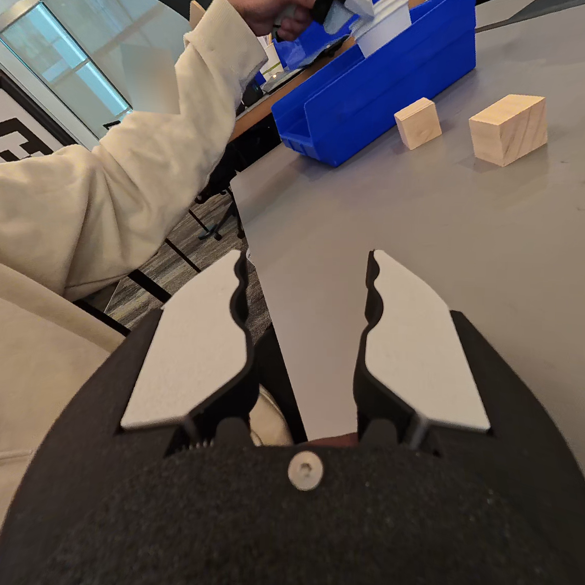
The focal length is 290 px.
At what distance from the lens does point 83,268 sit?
1.233 feet

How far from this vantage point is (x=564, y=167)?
196mm

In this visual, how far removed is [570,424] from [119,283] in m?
3.975

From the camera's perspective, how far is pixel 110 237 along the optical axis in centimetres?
37.4

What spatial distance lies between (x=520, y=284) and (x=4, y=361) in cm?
37.4

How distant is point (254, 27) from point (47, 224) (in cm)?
39.2

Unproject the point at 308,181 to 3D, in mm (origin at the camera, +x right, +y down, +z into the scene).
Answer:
(28, -184, 453)

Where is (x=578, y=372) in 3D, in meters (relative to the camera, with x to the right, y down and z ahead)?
(0.131, 0.036, 0.124)

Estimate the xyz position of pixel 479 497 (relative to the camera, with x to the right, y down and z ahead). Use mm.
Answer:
(31, 33, 47)

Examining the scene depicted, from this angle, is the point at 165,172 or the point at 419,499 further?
the point at 165,172

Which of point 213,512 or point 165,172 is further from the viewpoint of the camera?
point 165,172

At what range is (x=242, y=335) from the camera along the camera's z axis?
3.24 inches

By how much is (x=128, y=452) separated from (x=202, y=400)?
0.015 metres

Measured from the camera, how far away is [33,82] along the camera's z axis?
12.375 ft

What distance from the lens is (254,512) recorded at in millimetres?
47

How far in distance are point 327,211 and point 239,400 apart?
31.1 centimetres

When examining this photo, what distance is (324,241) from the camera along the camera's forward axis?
0.310m

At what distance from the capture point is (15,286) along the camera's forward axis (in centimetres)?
28.2

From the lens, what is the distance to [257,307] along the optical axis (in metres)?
1.657

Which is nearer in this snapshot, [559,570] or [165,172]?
[559,570]

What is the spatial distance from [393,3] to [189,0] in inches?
38.16
